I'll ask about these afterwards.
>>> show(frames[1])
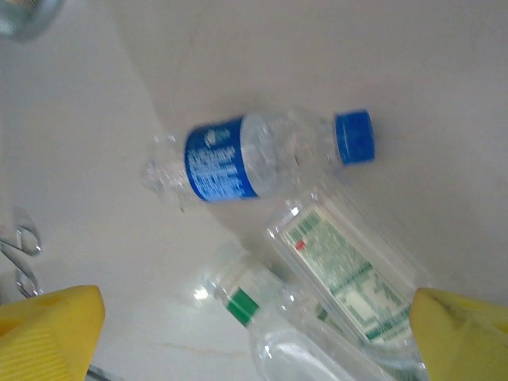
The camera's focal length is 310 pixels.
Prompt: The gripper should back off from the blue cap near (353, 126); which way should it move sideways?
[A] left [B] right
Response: A

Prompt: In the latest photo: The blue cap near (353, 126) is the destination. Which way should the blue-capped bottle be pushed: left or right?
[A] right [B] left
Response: A

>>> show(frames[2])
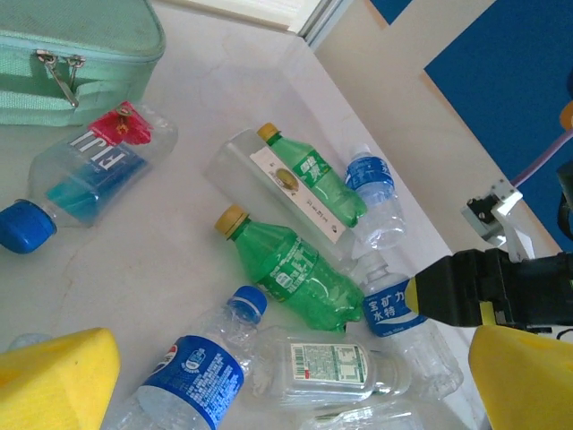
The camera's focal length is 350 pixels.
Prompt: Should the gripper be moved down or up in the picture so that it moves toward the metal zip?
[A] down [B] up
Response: B

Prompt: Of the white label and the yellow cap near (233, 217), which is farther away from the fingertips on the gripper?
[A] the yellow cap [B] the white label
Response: B

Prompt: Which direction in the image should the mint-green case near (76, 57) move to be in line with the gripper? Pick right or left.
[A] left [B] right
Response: B

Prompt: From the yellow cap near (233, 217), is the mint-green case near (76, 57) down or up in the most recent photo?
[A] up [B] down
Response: A

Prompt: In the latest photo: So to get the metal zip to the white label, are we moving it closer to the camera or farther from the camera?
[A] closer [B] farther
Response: B

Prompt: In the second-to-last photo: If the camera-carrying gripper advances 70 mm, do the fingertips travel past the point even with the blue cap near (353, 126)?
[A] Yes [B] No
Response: B

